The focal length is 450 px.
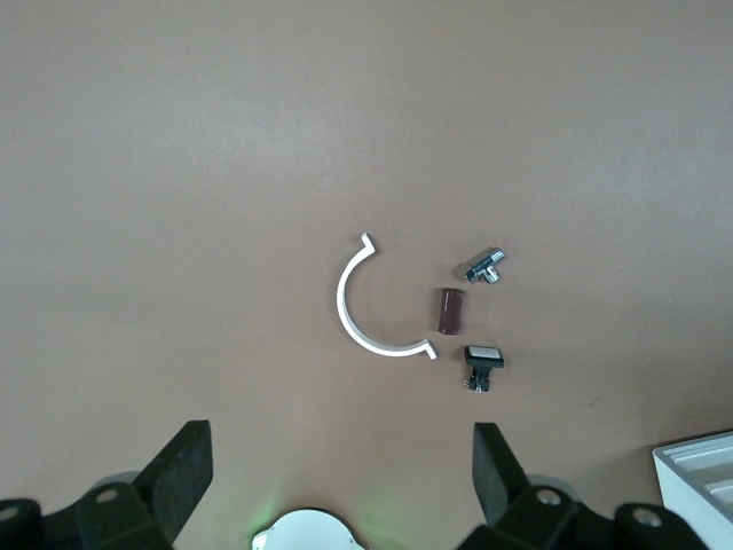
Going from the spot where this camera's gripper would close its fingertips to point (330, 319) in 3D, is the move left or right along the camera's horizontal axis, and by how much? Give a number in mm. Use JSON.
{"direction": "left", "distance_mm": 47}

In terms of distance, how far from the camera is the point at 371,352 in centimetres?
65.0

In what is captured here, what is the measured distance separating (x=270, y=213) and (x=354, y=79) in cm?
21.3

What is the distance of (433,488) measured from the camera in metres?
0.68

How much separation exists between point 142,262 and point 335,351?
310 millimetres

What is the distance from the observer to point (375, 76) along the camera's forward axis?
583 mm

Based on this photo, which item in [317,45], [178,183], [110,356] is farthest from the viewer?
[110,356]

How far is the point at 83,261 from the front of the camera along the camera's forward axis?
652 millimetres

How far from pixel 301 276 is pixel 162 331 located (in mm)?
232

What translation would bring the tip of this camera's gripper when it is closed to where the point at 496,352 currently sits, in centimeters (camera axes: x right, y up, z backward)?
(18.6, -3.9, -45.4)

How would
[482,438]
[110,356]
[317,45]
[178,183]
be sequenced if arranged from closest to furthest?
[482,438]
[317,45]
[178,183]
[110,356]

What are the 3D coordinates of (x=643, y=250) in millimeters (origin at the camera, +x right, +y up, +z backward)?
(373, 40, -602)

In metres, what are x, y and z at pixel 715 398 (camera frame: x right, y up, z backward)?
(0.496, -0.170, -0.633)

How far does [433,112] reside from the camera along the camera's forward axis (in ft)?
1.93

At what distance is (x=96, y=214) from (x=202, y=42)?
0.28 meters

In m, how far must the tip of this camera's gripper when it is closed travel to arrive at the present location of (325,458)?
0.57

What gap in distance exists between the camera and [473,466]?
0.494 ft

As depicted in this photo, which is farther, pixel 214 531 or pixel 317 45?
pixel 214 531

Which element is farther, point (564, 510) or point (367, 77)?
point (367, 77)

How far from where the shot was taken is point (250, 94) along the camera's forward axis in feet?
1.96

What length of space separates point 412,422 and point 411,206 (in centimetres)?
31.9

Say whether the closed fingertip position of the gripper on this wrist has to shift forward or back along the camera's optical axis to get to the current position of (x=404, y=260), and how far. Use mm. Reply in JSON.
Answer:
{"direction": "forward", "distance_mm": 459}

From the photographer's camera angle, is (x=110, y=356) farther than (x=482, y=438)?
Yes

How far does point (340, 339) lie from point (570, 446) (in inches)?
14.89

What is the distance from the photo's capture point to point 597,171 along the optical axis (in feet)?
1.93

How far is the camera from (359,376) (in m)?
0.66

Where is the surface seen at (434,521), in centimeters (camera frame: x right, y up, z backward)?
(10.1, -38.0, -69.2)
